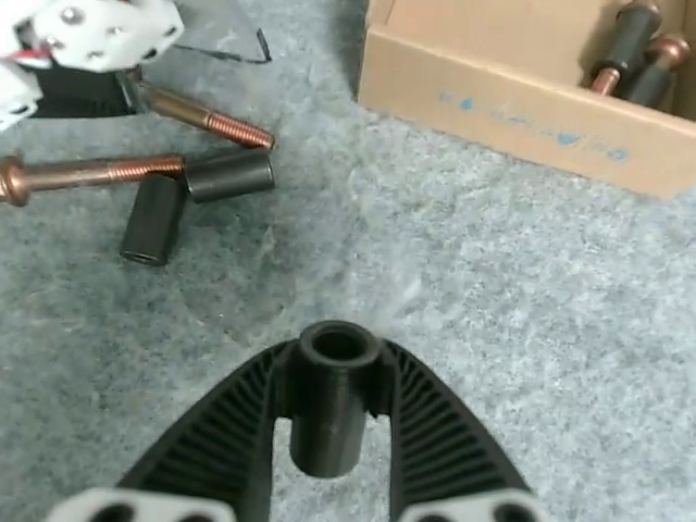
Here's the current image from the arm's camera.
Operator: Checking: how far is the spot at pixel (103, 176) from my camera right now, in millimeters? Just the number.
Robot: 202
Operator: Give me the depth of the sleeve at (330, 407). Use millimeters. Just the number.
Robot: 115
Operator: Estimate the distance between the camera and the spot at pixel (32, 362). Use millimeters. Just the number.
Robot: 189
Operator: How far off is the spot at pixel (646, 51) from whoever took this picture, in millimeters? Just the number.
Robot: 234
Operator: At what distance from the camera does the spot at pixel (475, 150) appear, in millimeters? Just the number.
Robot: 227
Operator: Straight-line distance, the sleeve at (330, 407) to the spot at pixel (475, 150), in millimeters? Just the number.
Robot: 154
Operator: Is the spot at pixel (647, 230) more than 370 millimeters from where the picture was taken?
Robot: No.
